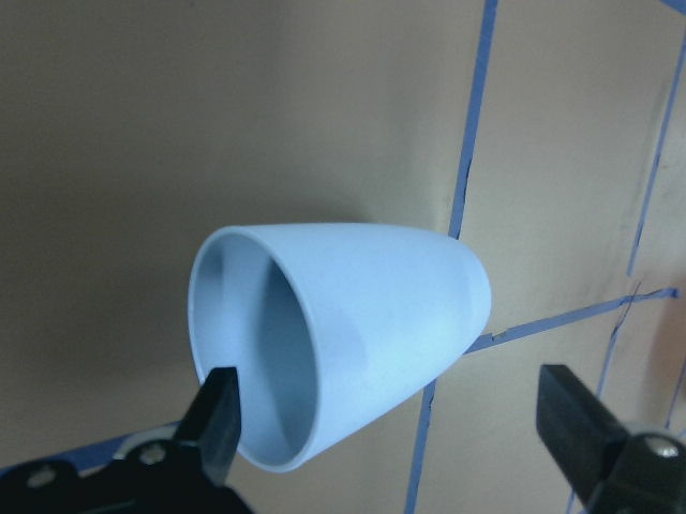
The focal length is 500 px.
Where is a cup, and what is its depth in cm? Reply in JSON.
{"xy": [364, 322], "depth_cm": 14.7}
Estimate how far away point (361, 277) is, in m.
0.152
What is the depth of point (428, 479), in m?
0.326
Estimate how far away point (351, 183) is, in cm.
22.4
